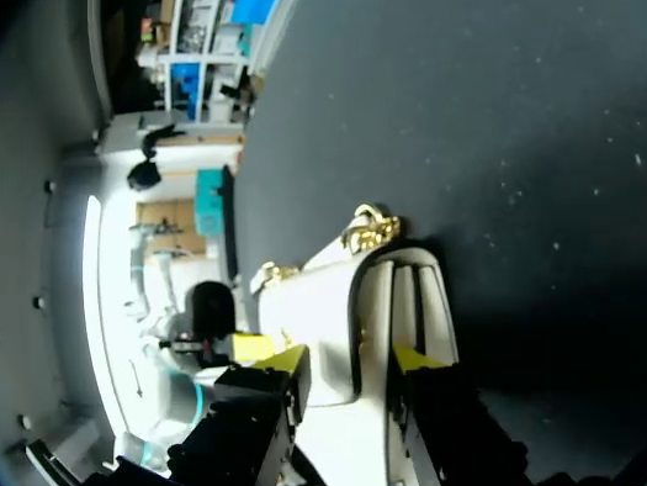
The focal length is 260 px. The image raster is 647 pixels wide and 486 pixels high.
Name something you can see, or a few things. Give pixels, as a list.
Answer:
- gold chain ring (367, 232)

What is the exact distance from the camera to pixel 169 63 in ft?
6.45

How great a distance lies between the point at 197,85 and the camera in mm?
2448

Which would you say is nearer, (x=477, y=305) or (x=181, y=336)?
(x=477, y=305)

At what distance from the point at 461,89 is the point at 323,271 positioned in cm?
11.0

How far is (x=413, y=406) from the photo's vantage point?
6.3cm

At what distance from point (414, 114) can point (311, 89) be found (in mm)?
156

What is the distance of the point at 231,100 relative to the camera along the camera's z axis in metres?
2.92

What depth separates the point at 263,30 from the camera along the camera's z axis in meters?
0.60

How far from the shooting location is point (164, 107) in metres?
3.00

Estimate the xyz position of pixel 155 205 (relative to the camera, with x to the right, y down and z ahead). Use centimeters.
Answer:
(-221.8, -49.4, 291.8)

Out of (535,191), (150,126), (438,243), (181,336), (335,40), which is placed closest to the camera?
(535,191)

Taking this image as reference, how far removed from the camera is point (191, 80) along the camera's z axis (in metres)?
2.35

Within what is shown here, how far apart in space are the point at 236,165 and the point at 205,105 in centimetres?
101.0

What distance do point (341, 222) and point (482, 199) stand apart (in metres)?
0.11

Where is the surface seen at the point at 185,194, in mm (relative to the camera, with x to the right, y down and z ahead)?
(-1835, -640, 3085)

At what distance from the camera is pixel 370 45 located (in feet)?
0.46

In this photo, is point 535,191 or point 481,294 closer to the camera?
point 535,191
